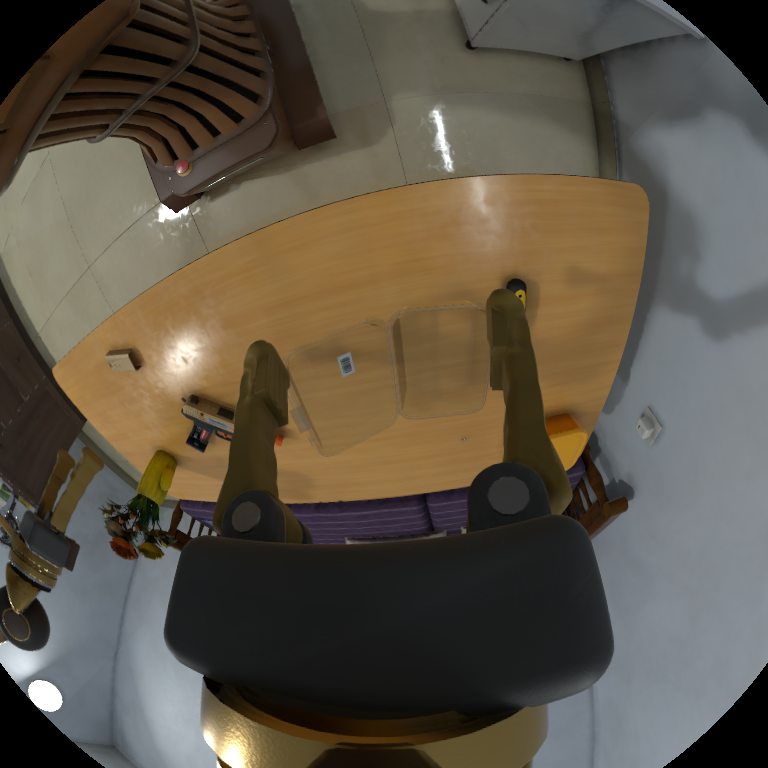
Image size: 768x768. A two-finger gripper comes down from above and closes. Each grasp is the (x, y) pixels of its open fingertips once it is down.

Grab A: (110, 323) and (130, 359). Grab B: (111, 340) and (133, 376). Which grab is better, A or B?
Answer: B

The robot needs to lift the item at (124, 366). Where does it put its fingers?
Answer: [[111, 341], [132, 374]]

